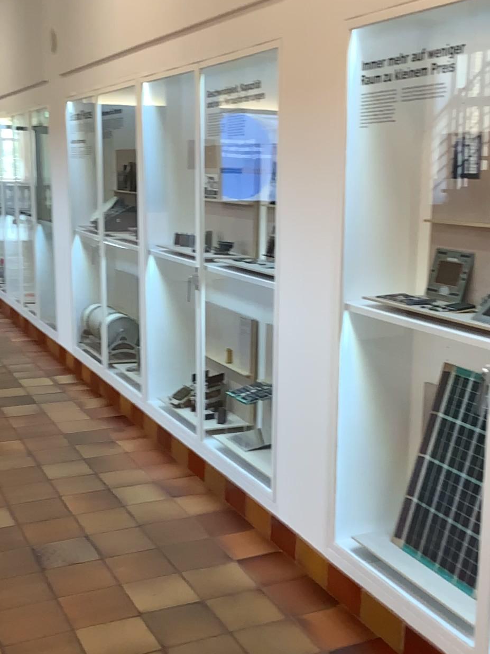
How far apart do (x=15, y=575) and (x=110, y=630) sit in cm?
58

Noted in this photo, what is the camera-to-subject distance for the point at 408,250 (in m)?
3.27

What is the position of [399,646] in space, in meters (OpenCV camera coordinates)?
(0.53, 1.10, 2.89)

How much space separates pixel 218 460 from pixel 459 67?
7.38 ft

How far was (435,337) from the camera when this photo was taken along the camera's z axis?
2.79 meters

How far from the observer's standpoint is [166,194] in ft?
15.8

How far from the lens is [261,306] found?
4.02 meters

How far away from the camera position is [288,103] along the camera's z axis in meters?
3.27

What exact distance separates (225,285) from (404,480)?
137cm

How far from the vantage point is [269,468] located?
3902 millimetres

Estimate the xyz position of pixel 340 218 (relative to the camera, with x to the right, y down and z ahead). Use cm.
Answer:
(36, -41, 316)

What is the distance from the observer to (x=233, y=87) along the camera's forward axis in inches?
180

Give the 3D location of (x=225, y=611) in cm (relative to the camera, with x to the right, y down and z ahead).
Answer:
(-7, 106, 315)

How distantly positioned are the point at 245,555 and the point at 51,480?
130cm

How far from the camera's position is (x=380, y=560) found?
317cm

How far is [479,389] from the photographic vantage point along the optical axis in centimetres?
287

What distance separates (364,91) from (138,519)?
217 cm
